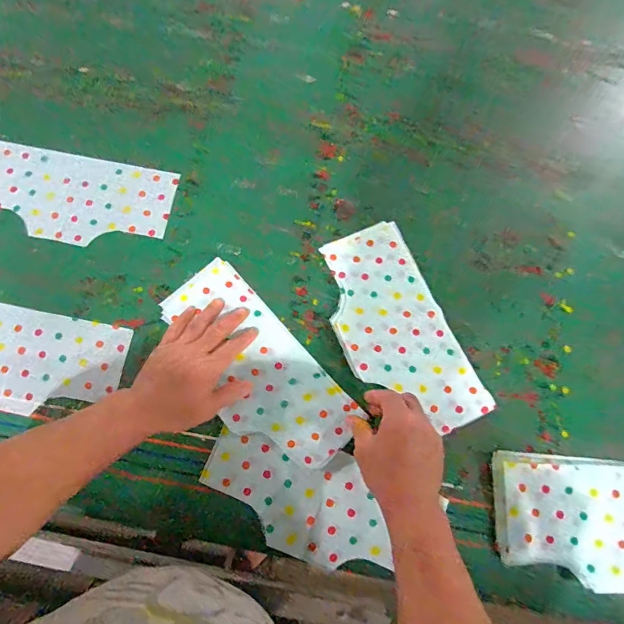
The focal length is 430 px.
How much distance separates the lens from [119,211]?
23.70 inches

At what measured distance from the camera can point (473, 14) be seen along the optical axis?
2.603 ft

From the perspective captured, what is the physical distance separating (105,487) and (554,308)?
0.63 m

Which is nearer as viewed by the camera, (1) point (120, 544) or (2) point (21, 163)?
(1) point (120, 544)

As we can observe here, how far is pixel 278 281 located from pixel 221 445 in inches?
9.17

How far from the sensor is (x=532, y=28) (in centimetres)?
78.5

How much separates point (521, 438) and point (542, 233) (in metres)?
0.31

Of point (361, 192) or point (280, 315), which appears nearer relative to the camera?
point (280, 315)

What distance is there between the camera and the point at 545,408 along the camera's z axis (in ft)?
1.93

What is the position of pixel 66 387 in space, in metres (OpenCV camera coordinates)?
(-0.323, 0.100, 0.513)

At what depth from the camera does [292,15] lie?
779 millimetres

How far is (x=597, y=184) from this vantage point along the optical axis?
0.71m

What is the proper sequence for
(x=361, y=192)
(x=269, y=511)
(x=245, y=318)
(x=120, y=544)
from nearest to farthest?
(x=120, y=544) → (x=269, y=511) → (x=245, y=318) → (x=361, y=192)

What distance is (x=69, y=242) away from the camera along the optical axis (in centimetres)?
57.9

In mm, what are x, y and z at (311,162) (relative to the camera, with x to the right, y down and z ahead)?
(-8, -222, 679)

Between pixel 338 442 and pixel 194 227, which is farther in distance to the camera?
pixel 194 227

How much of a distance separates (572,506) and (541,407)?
0.12 m

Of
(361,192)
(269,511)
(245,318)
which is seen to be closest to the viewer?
(269,511)

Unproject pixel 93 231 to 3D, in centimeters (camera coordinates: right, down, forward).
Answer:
(-31.6, -11.4, 59.0)

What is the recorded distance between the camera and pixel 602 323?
0.65 metres

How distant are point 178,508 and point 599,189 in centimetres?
73.6

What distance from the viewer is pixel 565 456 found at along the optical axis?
0.56 metres

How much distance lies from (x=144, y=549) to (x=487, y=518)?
407 millimetres
